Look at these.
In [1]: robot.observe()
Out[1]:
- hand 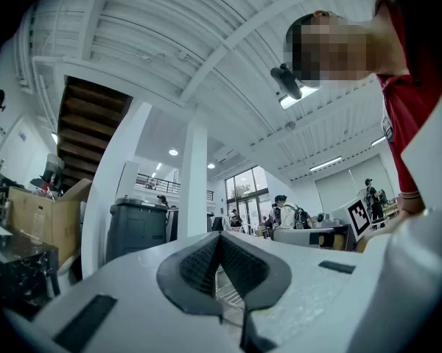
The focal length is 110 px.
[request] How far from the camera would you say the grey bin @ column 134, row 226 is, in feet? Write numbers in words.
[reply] three feet
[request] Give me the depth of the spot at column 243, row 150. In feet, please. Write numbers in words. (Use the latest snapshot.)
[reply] nine feet
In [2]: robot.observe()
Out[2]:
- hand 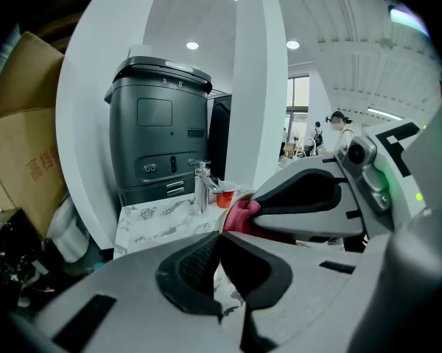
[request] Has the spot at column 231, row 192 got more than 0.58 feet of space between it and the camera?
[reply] yep
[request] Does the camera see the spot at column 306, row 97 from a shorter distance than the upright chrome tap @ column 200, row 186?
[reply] nope
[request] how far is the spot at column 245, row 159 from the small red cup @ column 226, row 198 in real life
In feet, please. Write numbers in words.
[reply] one foot
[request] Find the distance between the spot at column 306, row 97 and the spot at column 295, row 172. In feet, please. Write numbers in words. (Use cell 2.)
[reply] twenty-one feet
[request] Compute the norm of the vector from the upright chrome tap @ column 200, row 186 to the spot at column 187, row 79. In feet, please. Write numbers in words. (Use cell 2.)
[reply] two feet
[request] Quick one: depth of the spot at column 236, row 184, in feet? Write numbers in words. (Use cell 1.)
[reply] twenty-two feet
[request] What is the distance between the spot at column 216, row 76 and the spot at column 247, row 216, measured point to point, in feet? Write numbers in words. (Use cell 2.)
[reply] eighteen feet
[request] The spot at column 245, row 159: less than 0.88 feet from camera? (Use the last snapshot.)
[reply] nope
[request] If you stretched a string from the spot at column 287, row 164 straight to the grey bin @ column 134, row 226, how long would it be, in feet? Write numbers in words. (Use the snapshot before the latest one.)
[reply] fourteen feet
